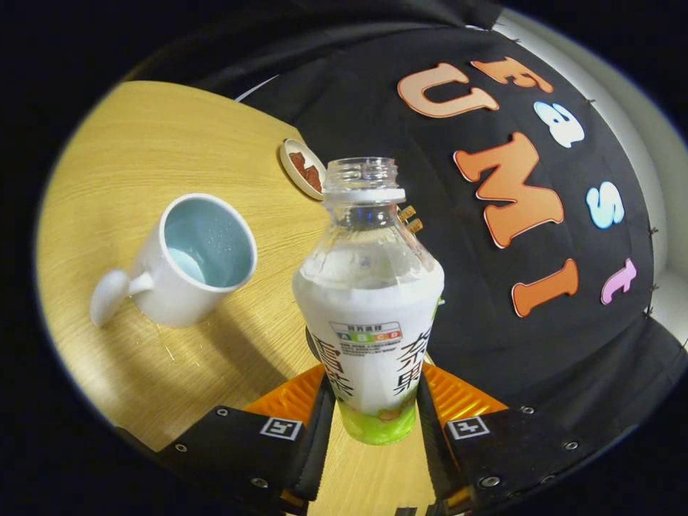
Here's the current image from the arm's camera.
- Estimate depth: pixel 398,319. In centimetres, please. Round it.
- 7 centimetres
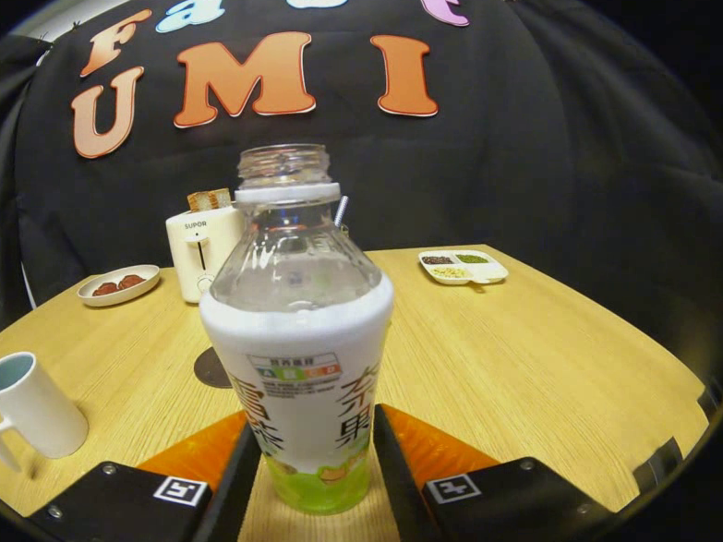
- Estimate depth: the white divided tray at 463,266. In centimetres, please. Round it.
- 54 centimetres
